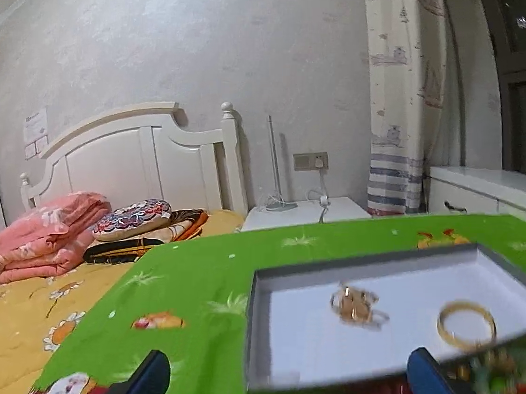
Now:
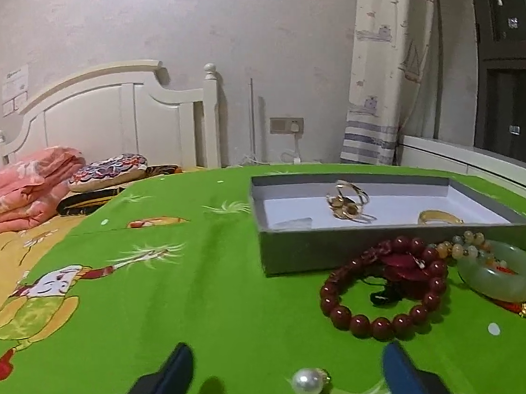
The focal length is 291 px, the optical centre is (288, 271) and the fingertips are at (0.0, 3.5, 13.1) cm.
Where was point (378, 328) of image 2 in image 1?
out of view
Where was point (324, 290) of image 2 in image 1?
out of view
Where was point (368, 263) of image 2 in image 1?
out of view
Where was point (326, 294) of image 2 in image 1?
out of view
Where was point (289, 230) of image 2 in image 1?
[275, 388]
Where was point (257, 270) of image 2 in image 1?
out of view
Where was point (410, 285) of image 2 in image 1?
out of view
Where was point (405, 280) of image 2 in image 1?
out of view
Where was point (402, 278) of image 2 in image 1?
out of view
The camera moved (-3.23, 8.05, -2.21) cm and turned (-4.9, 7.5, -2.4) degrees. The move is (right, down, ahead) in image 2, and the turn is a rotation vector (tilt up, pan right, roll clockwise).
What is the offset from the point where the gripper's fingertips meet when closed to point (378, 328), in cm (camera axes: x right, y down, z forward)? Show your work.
In image 1: out of view, so can't triangulate
Depth by eye: about 14.5 cm
Right of the camera: about 4.7 cm
Down from the camera: about 2.9 cm
From the fingertips = (right, down, depth) - fingertips = (4.7, 2.9, 14.5) - (0.0, 3.5, 13.1) = (4.7, -0.6, 1.4) cm
Between the fingers? maybe
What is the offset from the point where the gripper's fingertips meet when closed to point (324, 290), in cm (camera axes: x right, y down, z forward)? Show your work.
In image 1: out of view, so can't triangulate
Depth by eye: about 17.4 cm
Right of the camera = (x - centre x) * depth / focal length = (324 - 288) * 17.4 / 291 = 2.2 cm
Down from the camera = (y - centre y) * depth / focal length = (290 - 271) * 17.4 / 291 = 1.1 cm
From the fingertips = (right, down, depth) - fingertips = (2.2, 1.1, 17.4) - (0.0, 3.5, 13.1) = (2.2, -2.4, 4.3) cm
Between the fingers? no
